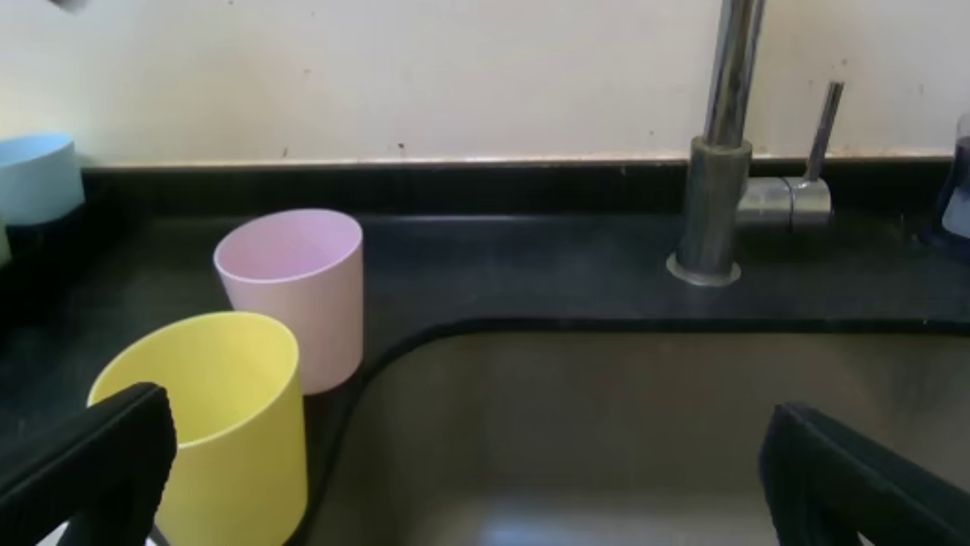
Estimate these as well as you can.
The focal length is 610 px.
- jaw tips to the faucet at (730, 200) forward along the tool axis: 10.8 inches
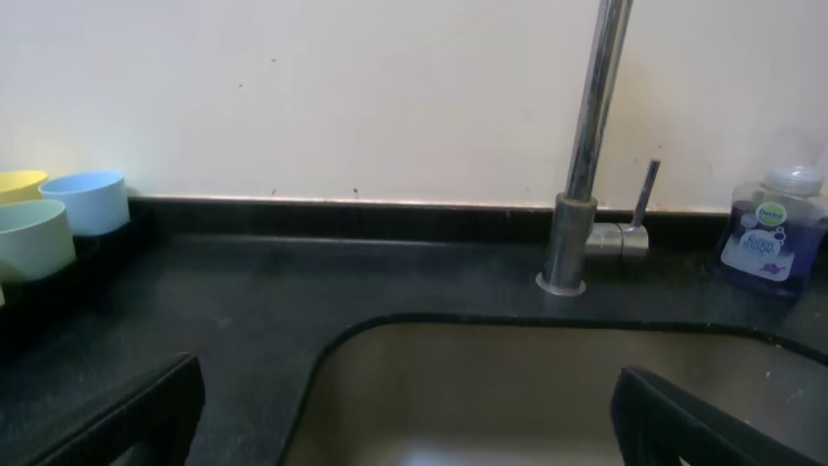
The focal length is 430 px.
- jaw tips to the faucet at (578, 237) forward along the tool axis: 10.8 inches
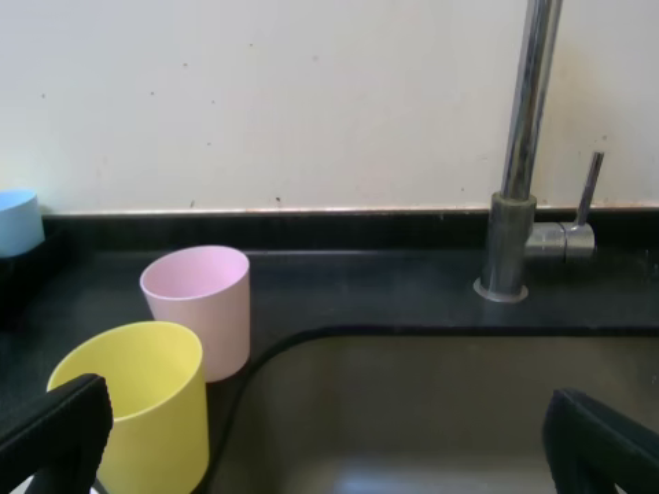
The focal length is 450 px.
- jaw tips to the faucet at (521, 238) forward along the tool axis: 10.8 inches
